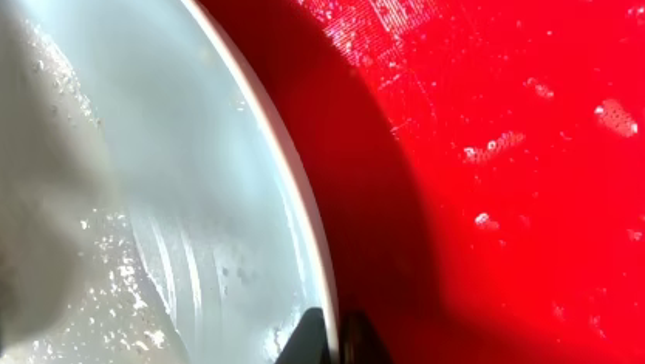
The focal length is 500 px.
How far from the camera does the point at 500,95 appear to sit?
79 millimetres

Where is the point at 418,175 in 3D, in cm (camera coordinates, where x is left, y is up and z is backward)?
(-1.7, 0.1, -8.7)

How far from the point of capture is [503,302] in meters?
0.09

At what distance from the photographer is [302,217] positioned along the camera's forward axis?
0.307 feet

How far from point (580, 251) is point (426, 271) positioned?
26 millimetres

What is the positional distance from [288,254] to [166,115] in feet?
0.12

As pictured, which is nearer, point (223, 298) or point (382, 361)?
point (382, 361)

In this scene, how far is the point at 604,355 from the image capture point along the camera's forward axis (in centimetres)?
8.1

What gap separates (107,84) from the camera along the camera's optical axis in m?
0.10

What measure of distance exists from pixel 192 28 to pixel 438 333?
0.07 metres

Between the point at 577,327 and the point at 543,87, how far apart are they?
0.04m

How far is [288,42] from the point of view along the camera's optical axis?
0.09 metres

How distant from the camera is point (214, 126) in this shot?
0.316 ft

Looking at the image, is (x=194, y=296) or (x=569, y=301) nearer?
(x=569, y=301)

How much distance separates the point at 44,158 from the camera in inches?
4.56

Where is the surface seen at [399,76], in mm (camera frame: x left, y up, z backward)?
(-13, 18, -85)

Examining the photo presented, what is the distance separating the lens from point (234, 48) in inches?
3.68

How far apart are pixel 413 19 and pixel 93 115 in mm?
71

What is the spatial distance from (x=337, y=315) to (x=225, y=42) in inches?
2.14

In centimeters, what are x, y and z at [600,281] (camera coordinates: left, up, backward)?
(-4.4, -1.6, -7.9)

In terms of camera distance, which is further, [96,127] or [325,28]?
[96,127]
